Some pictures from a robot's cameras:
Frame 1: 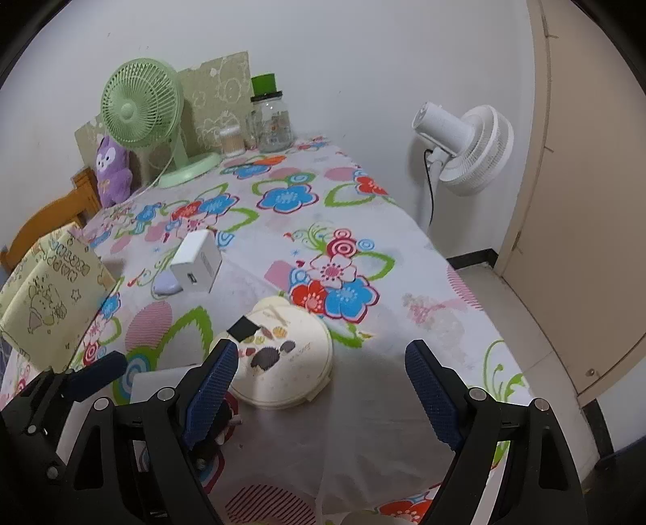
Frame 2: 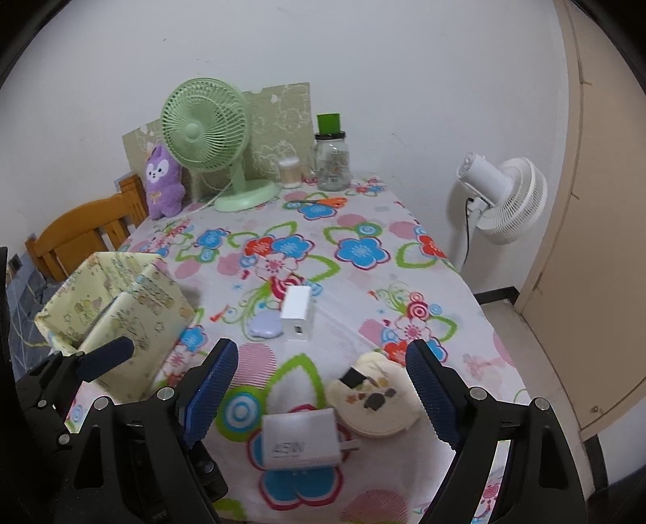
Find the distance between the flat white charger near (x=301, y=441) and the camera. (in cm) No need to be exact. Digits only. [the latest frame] 15
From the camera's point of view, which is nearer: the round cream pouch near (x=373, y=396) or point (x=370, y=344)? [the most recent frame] round cream pouch near (x=373, y=396)
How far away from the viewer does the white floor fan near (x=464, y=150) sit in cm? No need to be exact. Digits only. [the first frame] 50
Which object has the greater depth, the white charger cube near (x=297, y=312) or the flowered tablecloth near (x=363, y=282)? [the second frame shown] flowered tablecloth
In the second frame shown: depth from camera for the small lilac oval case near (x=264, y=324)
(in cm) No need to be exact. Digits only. 26
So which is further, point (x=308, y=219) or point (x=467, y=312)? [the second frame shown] point (x=308, y=219)
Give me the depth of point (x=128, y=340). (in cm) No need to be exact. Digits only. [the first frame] 17
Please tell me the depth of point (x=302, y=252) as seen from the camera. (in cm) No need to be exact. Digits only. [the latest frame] 38
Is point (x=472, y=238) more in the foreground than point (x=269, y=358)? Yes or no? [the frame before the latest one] no
